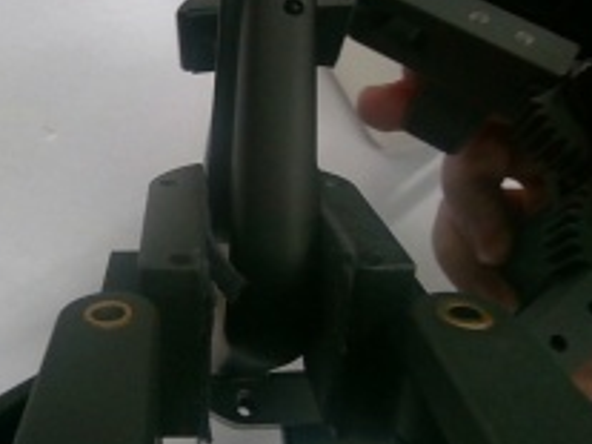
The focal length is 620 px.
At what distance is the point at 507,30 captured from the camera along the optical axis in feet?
0.49

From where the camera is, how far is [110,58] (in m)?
0.28

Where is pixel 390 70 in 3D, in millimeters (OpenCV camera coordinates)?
(47, -79, 336)

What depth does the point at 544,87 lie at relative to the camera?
149mm

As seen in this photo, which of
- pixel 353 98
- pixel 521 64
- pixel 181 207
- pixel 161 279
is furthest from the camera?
pixel 353 98

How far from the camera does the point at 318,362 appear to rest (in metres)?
0.09

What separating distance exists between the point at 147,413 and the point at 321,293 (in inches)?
1.52

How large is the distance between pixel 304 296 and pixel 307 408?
19mm

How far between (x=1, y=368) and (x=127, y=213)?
8.4 centimetres

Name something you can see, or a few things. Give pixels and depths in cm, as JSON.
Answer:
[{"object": "black phone case", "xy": [267, 124], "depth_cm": 9.6}]

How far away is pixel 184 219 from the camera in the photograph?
93mm

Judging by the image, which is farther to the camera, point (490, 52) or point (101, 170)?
point (101, 170)

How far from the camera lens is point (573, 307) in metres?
0.13

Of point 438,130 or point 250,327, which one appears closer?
point 250,327

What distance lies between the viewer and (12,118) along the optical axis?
24.3cm

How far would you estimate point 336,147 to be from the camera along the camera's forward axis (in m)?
0.35

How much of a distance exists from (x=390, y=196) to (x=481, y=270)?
17.6 centimetres

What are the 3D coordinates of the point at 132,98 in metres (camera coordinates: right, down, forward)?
(-0.076, -0.058, 0.281)
